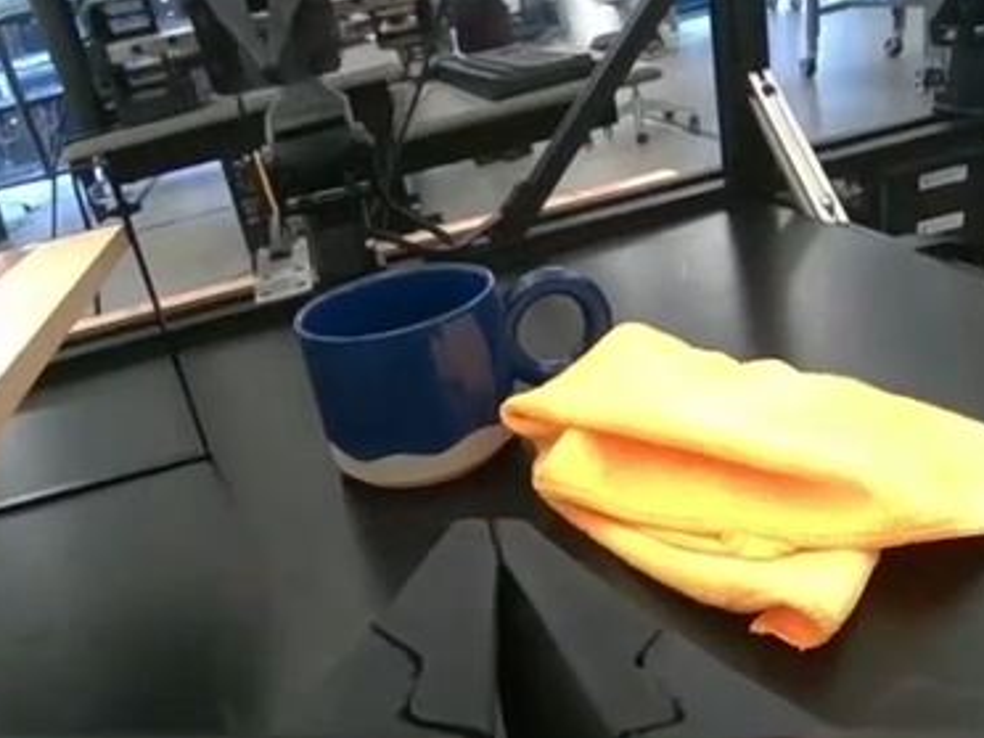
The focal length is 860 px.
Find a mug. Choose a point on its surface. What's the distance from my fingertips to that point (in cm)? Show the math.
Where the fingertips would meet: pixel (493, 565), depth ≈ 11.0 cm
Mug: pixel (408, 369), depth ≈ 39.7 cm
Ahead = object depth − fingertip depth = 39.7 − 11.0 = 28.7 cm
Right of the fingertips ≈ -1.3 cm
Down from the fingertips ≈ -4.1 cm
Distance = √(ahead² + right² + down²) = √(28.7² + (-1.3)² + (-4.1)²) = 29.0 cm
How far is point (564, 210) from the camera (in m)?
0.76
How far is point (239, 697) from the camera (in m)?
0.33
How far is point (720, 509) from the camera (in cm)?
32.6
